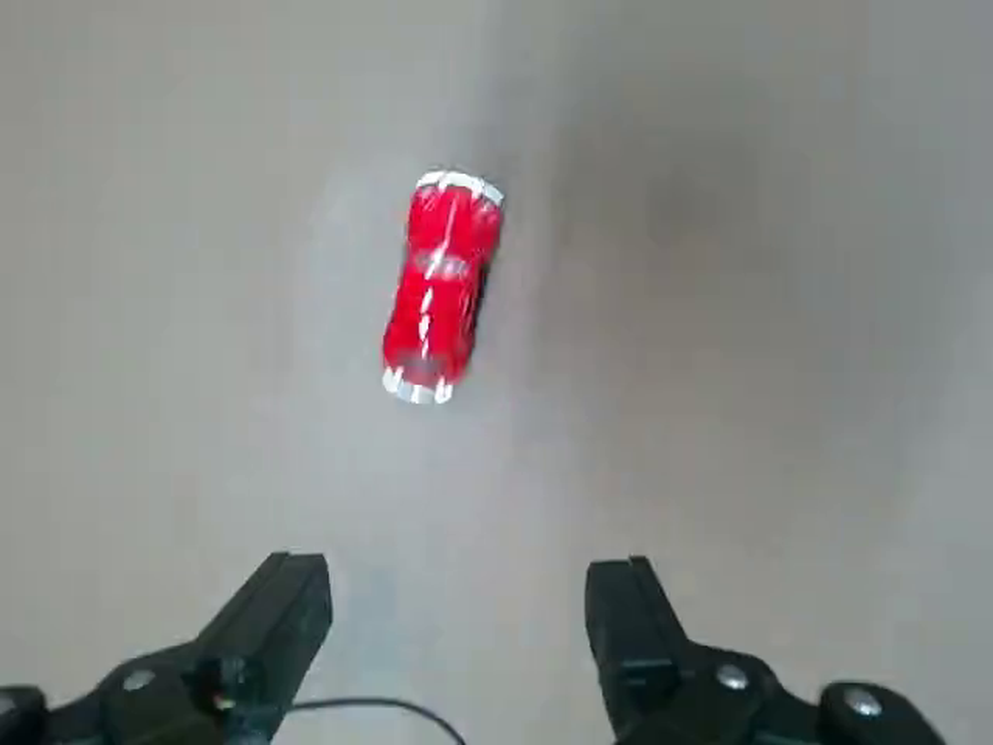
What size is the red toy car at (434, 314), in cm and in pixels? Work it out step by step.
True size: about 12.4 cm
Opposite edges: (417, 403), (463, 175)
Size in the image = sqrt((463 - 417)^2 + (403 - 175)^2) = 233 px
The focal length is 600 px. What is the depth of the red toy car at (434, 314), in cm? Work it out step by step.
Depth = focal length * true size / size in the image = 600 * 12.4 / 233 = 31.9 cm
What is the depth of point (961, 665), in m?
0.375
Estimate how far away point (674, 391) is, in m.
0.335
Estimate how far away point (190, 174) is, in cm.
31.1
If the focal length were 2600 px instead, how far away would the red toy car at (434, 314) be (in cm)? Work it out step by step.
Depth = focal length * true size / size in the image = 2600 * 12.4 / 233 = 138.4 cm
